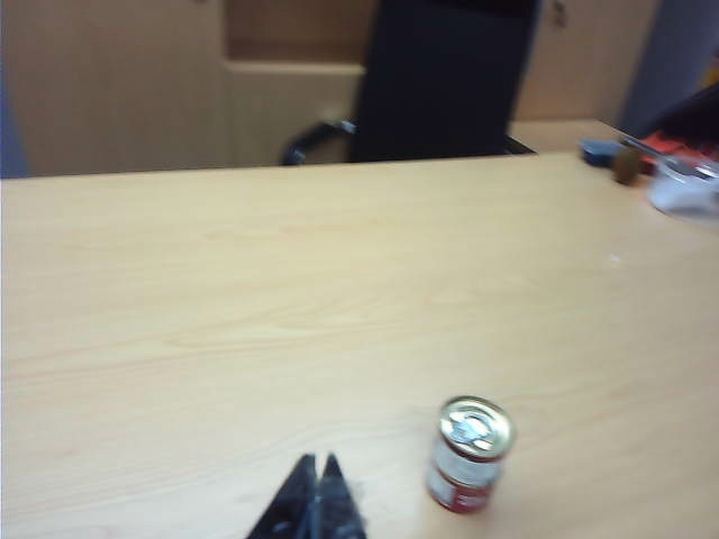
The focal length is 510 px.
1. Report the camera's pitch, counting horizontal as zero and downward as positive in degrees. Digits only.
33
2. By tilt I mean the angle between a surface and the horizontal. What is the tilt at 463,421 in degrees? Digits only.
3
